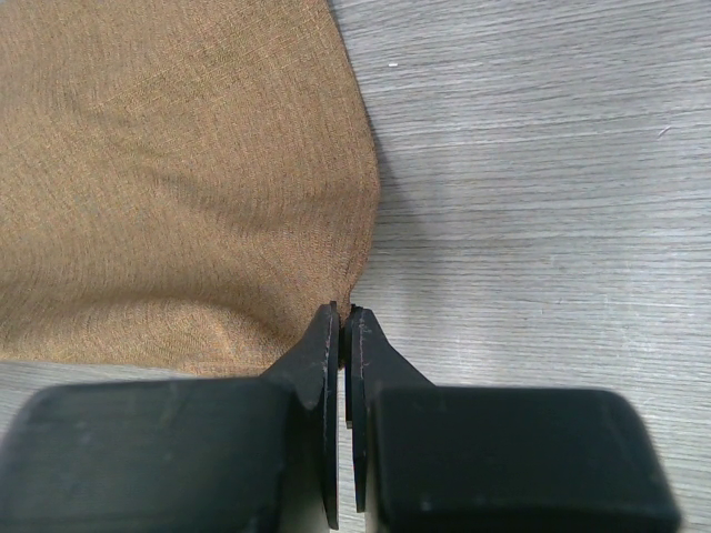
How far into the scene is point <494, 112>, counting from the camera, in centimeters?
20.4 cm

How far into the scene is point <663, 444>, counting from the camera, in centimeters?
19.8 cm

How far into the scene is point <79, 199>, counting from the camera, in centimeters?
28.5 cm

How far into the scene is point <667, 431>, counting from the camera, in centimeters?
19.7 cm

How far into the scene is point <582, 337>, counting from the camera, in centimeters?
20.3 cm

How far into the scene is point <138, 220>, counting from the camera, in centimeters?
27.3 cm

